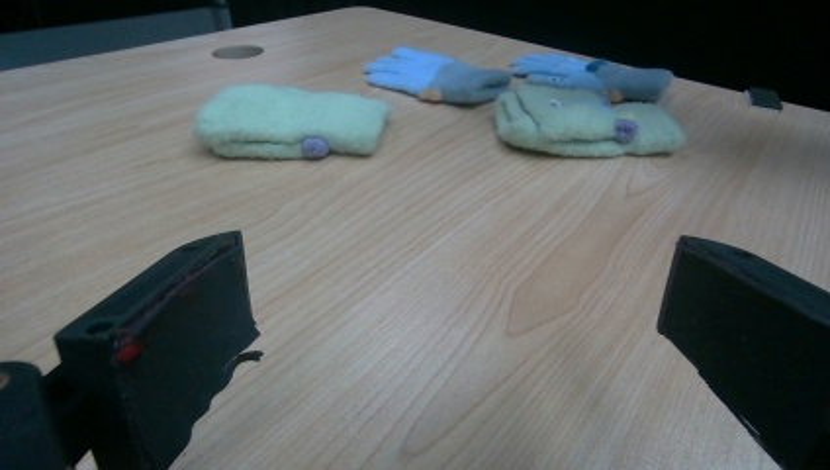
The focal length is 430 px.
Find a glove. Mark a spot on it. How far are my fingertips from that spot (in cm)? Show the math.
Where the fingertips would meet: pixel (451, 263), depth: about 11.4 cm
Glove: pixel (627, 83), depth: about 34.2 cm
Ahead = object depth - fingertip depth = 34.2 - 11.4 = 22.8 cm
Right of the fingertips: about 16.2 cm
Down from the fingertips: about -13.1 cm
Straight-line distance = sqrt(ahead^2 + right^2 + down^2) = sqrt(22.8^2 + 16.2^2 + (-13.1)^2) = 30.9 cm
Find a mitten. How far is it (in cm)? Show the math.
Location: (263, 122)
Edges: (196, 121), (384, 121)
Size in the image = 384 - 196 = 188 px
Real size: about 11.0 cm
Depth = focal length * real size / size in the image = 430 * 11.0 / 188 = 25.2 cm
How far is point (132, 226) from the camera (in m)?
0.203
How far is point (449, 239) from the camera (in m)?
0.203
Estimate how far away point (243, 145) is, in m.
0.251
